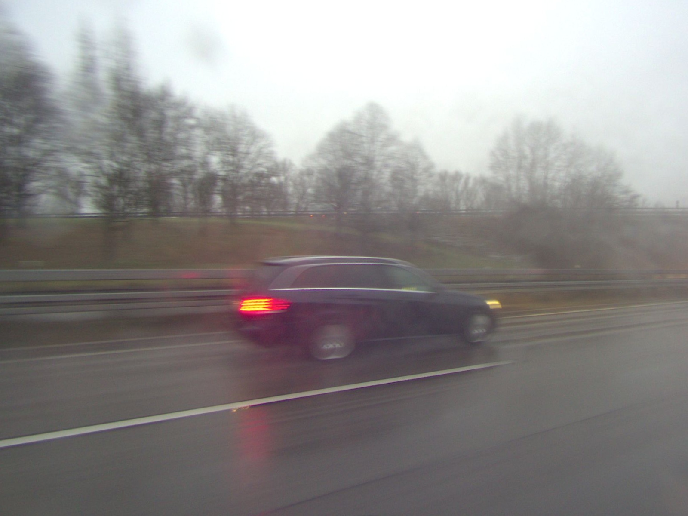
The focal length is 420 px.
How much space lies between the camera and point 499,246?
49.4m

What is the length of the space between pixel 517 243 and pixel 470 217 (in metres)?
8.84

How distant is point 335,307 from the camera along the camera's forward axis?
601 centimetres

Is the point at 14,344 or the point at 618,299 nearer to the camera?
the point at 14,344

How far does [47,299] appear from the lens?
25.7 ft

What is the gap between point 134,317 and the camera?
16.3ft

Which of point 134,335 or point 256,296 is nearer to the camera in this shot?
point 134,335

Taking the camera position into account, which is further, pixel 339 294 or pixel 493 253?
pixel 493 253

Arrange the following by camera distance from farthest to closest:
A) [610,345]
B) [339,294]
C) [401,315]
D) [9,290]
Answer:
[9,290], [610,345], [401,315], [339,294]

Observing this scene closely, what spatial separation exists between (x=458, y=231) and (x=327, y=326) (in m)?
50.6

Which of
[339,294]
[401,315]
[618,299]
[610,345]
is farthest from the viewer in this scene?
[618,299]

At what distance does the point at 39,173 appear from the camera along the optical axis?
2488cm

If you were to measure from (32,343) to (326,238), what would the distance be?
127ft

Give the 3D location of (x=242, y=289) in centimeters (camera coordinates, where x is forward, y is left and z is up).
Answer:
(554, 129, -39)

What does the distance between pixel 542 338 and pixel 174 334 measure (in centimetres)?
621

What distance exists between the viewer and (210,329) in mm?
5346

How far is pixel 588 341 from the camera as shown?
7459 mm

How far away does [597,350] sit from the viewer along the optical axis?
666 cm

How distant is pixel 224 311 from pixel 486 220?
5391 cm

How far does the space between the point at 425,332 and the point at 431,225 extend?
50717 mm

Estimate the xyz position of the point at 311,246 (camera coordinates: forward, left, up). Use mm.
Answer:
(40801, 3085, 1068)

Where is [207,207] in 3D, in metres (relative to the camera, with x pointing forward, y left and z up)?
(39.90, 12.51, 4.48)

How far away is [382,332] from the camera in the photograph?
21.3 feet
